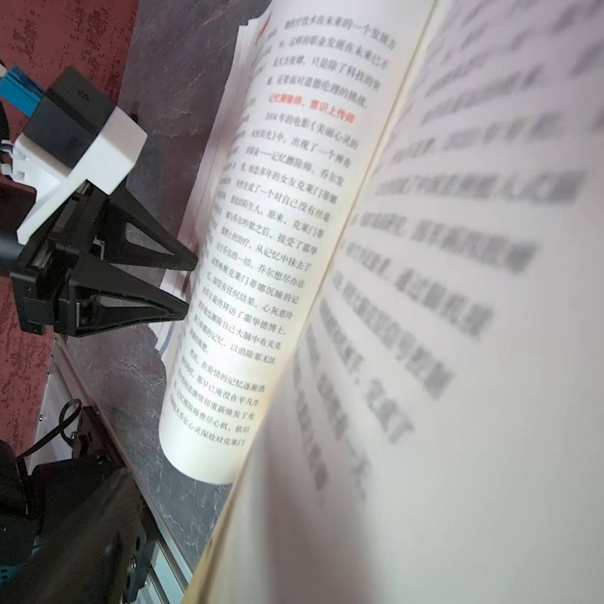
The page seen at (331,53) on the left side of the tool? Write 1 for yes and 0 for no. 0
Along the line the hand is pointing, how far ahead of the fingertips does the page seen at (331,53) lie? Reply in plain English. 11.9 cm.
